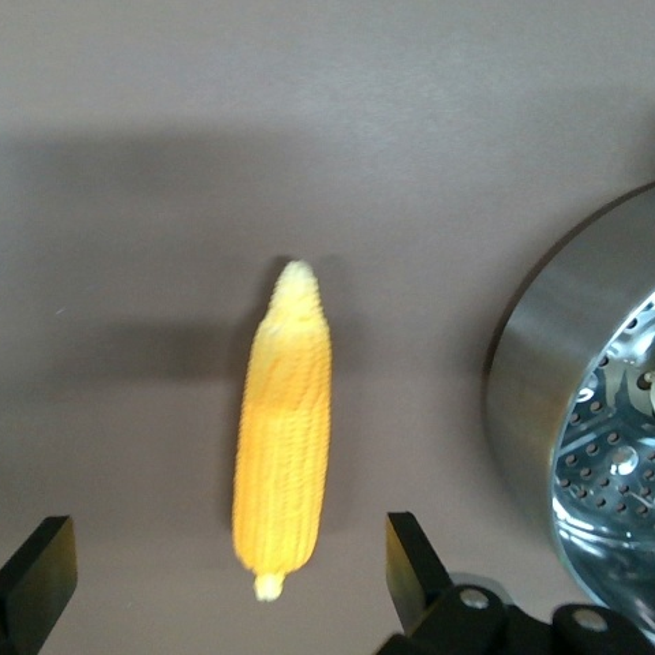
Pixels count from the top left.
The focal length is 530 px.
the corn aperture needed	0.048 m.
distance the corn seen at (284, 435) to the steamer pot seen at (592, 435)	0.181 m.
